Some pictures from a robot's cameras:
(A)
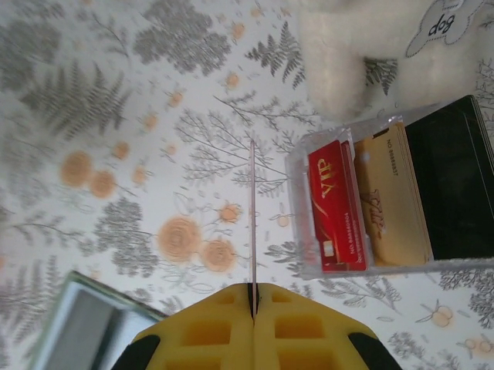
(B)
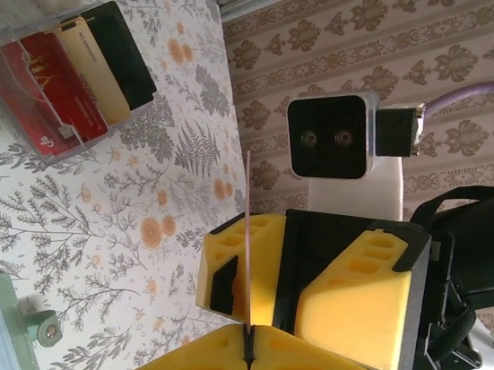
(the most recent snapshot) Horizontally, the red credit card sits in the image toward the left.
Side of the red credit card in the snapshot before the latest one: right.
